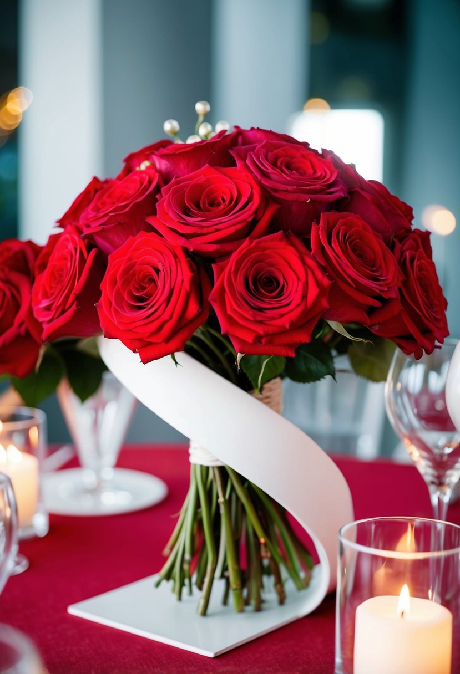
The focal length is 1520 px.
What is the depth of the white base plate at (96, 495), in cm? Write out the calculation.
Endpoints: (43, 491), (167, 491)
Real size ≈ 15.6 cm
Size in pixels = 167 − 43 = 124 px
Distance from the camera = focal length × real size ÷ size in pixels = 1520 × 15.6 ÷ 124 = 191.2 cm
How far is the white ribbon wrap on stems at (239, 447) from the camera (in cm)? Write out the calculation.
Endpoints: (99, 337), (335, 576)
Real size ≈ 30.4 cm
Size in pixels = √((335 − 99)² + (576 − 337)²) = 336 px
Distance from the camera = focal length × real size ÷ size in pixels = 1520 × 30.4 ÷ 336 = 137.5 cm
